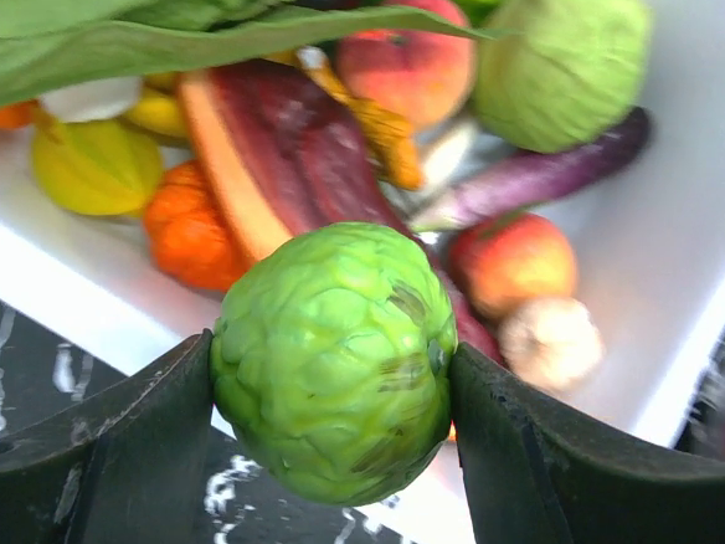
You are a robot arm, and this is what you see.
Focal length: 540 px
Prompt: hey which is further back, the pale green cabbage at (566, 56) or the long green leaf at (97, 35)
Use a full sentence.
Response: When the pale green cabbage at (566, 56) and the long green leaf at (97, 35) are compared by camera distance, the farther is the pale green cabbage.

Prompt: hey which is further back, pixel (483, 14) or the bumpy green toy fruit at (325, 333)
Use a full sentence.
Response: When pixel (483, 14) and the bumpy green toy fruit at (325, 333) are compared by camera distance, the farther is pixel (483, 14).

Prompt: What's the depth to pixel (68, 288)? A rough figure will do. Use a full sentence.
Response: Pixel (68, 288) has a depth from the camera of 19 centimetres.

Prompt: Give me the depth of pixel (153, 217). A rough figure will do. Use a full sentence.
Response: The distance between the lens and pixel (153, 217) is 27 centimetres.

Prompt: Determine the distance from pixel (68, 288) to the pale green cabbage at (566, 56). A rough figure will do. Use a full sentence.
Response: A string stretched from pixel (68, 288) to the pale green cabbage at (566, 56) would measure 25 centimetres.

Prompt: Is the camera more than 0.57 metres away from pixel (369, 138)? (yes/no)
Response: No

